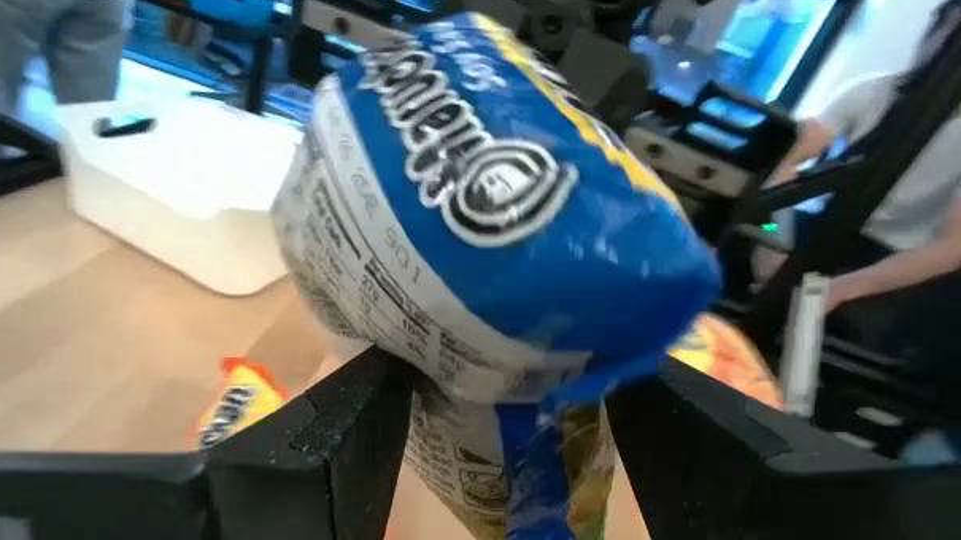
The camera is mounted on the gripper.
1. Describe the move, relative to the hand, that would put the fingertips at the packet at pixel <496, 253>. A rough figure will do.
left: 0 cm / up: 3 cm / back: 3 cm
